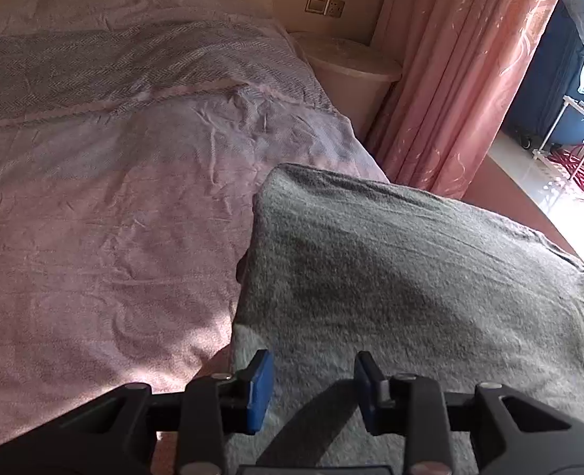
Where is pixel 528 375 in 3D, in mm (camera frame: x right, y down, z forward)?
(120, 69, 165)

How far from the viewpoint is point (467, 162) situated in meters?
1.19

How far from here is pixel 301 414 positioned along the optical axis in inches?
5.47

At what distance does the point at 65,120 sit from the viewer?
0.70 metres

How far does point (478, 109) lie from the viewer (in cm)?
106.2

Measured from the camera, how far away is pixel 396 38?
4.768 ft

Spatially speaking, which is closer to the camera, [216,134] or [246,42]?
[216,134]

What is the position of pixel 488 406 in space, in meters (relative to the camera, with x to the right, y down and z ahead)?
(0.045, 0.038, 0.076)

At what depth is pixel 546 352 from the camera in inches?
7.40

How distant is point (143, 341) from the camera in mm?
427

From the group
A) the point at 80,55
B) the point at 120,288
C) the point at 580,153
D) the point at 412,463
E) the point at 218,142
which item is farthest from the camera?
the point at 580,153

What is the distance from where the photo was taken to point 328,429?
0.439 ft

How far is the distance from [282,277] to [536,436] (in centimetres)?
15.0

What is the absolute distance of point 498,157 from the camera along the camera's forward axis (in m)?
1.19

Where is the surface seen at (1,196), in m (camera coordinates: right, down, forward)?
(-0.489, -0.077, 0.524)

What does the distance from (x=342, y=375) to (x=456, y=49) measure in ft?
4.06

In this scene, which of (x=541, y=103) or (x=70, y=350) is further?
(x=541, y=103)

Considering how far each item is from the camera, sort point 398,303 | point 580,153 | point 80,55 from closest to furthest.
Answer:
1. point 398,303
2. point 80,55
3. point 580,153

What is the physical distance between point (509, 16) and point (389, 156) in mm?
687

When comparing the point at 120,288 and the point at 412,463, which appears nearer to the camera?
the point at 412,463

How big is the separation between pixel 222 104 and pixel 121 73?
0.926ft

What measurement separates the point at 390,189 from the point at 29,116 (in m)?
0.82

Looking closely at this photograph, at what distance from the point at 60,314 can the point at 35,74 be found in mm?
703
